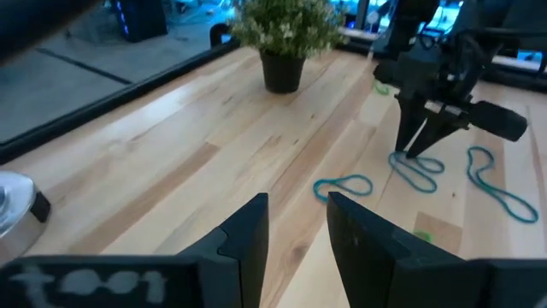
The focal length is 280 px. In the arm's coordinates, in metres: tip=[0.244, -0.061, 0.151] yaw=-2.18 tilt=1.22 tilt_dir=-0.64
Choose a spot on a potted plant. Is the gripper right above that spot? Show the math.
Potted plant: pixel (287, 28)
Spot straight below the gripper: below the image
Error right in the image ≈ 0.009 m
Error up in the image ≈ 0.347 m
Image right, in the arm's axes = (cos(yaw), sin(yaw)) = (cos(-2.18), sin(-2.18)) = (-0.572, -0.820)
Image up, in the arm's axes = (-sin(yaw), cos(yaw)) = (0.820, -0.572)
Move = error right · image right + error up · image up = 0.009 · (-0.572, -0.820) + 0.347 · (0.820, -0.572) = (0.279, -0.206) m
Goal = tip + move = (0.244, -0.061) + (0.279, -0.206) = (0.523, -0.267) m
Distance to move = √(0.279² + (-0.206)²) = 0.347 m
Lined up (within 0.02 m)? 0.347 ≥ 0.02, so no
